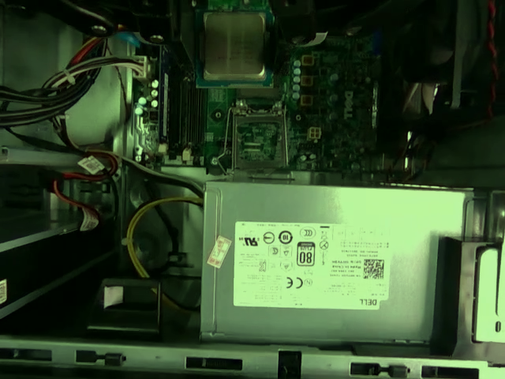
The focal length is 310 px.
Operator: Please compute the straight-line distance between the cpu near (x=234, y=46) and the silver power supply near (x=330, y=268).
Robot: 4.6 in.
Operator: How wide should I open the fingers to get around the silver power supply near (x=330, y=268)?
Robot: 3.1 in.
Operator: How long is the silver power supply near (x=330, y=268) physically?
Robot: 4.6 in.
